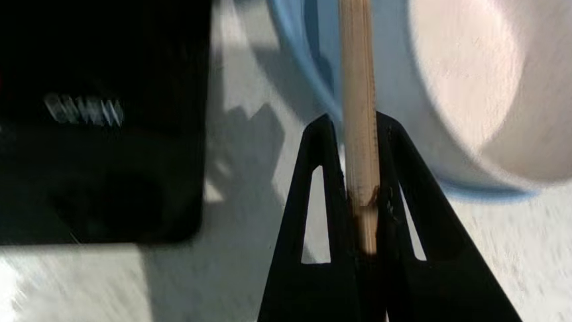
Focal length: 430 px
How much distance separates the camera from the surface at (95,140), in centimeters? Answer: The camera sees the surface at (95,140) at a depth of 14.7 centimetres.
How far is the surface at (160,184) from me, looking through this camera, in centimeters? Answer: The camera sees the surface at (160,184) at a depth of 15.1 centimetres.
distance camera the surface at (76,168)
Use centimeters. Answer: Looking through the camera, the surface at (76,168) is about 14.4 centimetres away.
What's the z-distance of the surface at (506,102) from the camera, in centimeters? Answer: The distance between the camera and the surface at (506,102) comes out to 20.9 centimetres.
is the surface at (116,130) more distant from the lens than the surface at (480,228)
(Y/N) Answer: N
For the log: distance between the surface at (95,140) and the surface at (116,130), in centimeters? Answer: A string stretched from the surface at (95,140) to the surface at (116,130) would measure 0.7 centimetres.
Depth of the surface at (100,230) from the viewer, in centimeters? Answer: The surface at (100,230) sits 14.4 centimetres from the camera.
